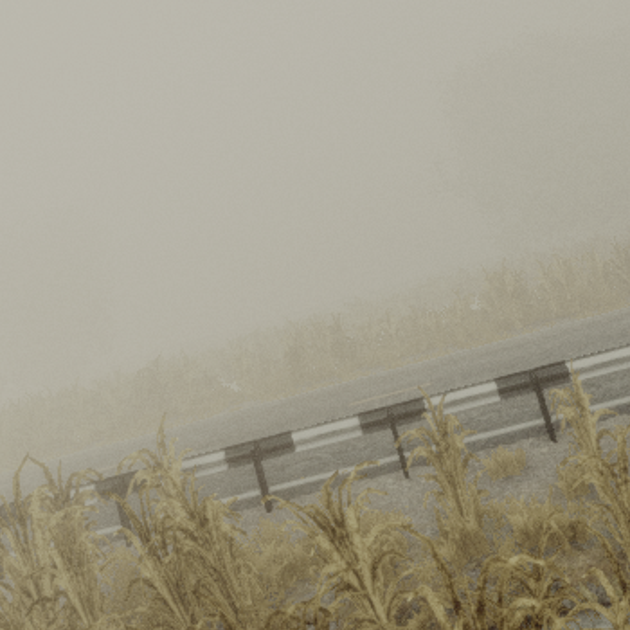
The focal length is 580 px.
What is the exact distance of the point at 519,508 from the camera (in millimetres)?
6099

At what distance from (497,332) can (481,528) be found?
12.6 m

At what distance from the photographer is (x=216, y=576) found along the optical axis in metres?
5.43

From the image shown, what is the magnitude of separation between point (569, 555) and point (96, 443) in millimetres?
15941

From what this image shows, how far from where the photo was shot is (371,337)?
19707 millimetres

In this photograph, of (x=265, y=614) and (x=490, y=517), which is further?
(x=490, y=517)

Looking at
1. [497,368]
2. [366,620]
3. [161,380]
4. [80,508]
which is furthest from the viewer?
[161,380]

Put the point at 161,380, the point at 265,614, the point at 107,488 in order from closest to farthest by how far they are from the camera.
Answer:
the point at 265,614 < the point at 107,488 < the point at 161,380

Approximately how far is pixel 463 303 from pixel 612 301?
4.21 m

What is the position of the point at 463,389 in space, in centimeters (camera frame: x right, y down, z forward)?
(210, 99, 822)

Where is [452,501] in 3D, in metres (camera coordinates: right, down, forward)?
(1.36, 1.77, 5.89)

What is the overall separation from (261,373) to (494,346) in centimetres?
896

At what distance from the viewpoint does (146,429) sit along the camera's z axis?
18.6 metres

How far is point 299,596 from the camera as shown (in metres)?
6.03

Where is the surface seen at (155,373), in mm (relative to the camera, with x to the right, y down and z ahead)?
(-5389, 1829, 20353)

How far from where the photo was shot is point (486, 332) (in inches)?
660

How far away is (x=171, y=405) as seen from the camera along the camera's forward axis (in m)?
21.2

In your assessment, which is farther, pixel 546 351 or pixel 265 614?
pixel 546 351

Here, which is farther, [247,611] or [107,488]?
[107,488]

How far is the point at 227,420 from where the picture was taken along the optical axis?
14.9 m
